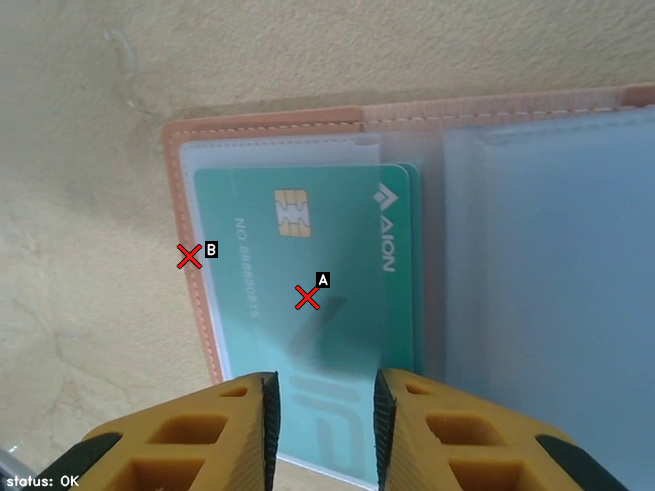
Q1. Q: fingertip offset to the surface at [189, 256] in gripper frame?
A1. 0.04m to the left / 0.01m up / 0.04m forward.

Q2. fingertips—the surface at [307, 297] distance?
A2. 0.02m.

